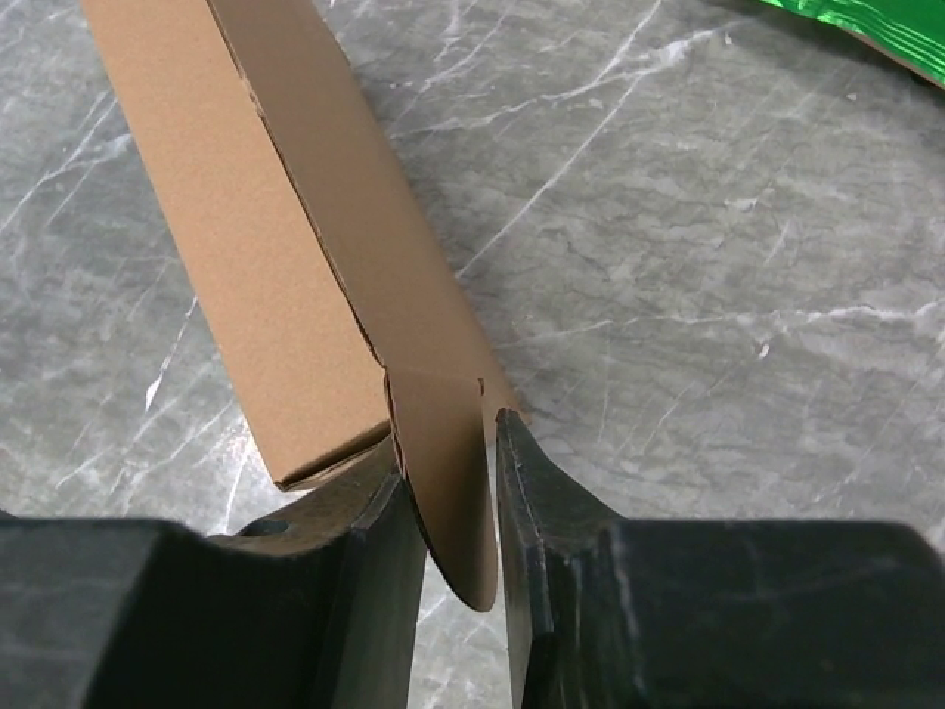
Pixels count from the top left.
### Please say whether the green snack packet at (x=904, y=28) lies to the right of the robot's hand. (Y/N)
Y

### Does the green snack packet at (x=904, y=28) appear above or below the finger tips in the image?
above

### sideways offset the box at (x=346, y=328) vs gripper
3.3 cm left

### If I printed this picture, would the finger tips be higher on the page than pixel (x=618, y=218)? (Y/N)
N

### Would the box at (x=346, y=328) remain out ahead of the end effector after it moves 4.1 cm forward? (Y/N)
N

